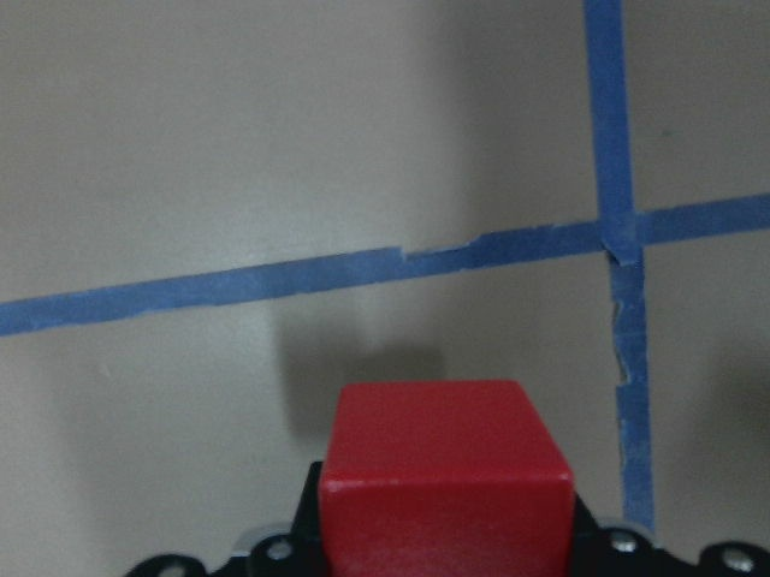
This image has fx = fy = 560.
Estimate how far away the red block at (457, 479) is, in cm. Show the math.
True span ≈ 5.0 cm
Endpoints: (321, 479), (572, 479)
Span in the image = 572 − 321 = 251 px
Distance from the camera = focal length × true span ÷ span in the image = 560 × 5.0 ÷ 251 = 11.2 cm
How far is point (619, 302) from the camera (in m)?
0.169
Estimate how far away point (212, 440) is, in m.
0.173
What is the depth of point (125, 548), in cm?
18.3
